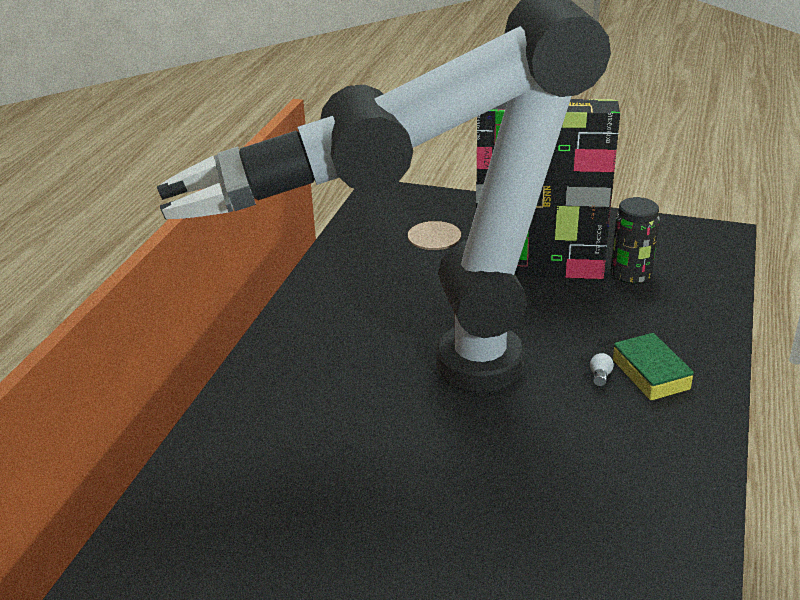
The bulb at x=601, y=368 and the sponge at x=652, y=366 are 0.07 metres apart.
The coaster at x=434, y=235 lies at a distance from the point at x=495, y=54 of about 0.58 metres.
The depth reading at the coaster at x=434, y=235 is 1.64 metres.
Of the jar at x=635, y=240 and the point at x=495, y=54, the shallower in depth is the point at x=495, y=54.
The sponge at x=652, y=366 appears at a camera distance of 1.29 metres.
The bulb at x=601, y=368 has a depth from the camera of 1.30 metres.
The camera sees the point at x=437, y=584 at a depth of 1.04 metres.
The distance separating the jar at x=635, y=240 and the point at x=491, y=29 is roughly 3.10 metres.
